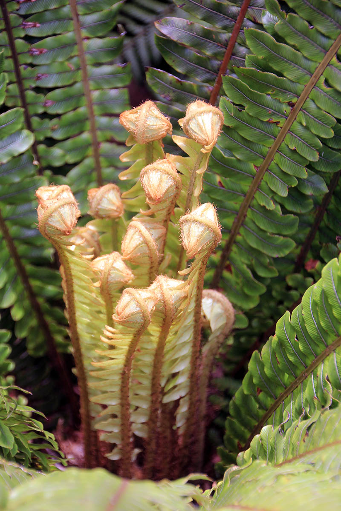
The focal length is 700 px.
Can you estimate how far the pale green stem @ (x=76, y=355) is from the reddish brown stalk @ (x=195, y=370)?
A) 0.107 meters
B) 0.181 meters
A

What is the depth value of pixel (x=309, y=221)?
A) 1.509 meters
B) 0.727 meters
B

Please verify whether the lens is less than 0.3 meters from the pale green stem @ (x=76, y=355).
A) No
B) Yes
A

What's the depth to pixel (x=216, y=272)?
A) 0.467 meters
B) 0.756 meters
B

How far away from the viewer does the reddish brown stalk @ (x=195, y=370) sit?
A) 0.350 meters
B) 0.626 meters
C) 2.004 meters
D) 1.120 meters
B

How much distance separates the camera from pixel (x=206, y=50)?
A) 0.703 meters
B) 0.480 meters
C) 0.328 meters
A

